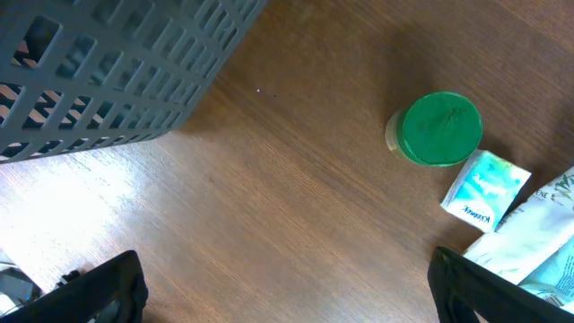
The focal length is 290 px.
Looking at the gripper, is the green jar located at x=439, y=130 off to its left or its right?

right

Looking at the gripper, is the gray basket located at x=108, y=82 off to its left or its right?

left

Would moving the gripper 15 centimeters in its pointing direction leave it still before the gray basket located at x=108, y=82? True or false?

false

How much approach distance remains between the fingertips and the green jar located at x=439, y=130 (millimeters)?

168 millimeters

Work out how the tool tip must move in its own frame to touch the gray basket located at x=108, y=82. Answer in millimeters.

left: 116 millimeters, up: 36 millimeters, forward: 120 millimeters

